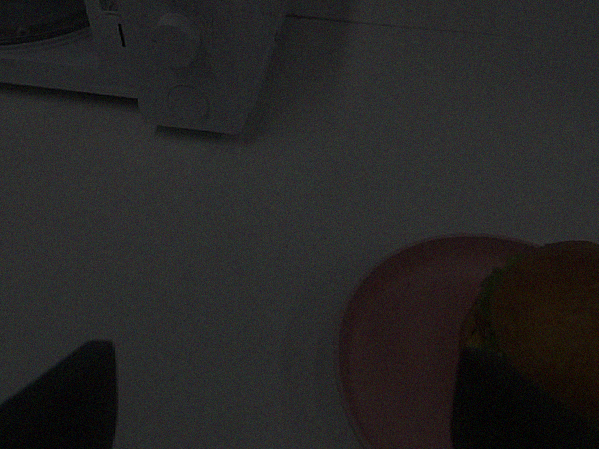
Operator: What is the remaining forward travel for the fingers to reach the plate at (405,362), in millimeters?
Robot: 234
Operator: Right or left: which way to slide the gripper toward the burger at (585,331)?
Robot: right
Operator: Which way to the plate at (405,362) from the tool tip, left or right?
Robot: right
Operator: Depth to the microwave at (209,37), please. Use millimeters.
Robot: 458
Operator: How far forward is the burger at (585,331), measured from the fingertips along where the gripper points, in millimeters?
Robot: 168
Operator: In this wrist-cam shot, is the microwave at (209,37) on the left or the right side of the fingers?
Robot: left
